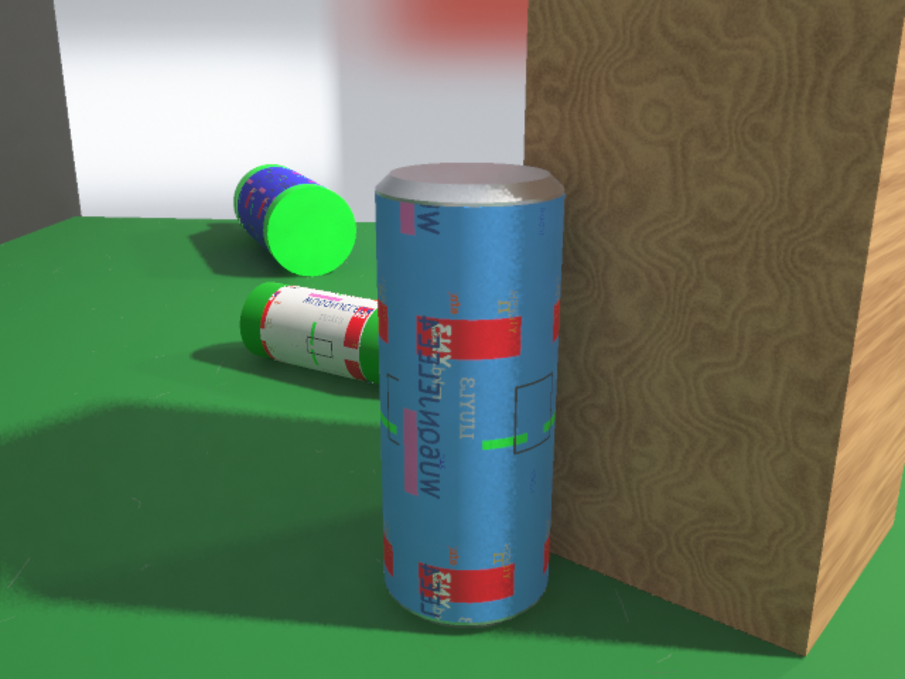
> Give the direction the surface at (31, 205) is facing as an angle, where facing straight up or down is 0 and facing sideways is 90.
around 90°
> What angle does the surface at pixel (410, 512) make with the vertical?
around 0°
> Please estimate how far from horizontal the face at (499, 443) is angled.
around 90°
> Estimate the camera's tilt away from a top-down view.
around 72°
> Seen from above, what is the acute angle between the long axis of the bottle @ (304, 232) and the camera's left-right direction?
around 67°
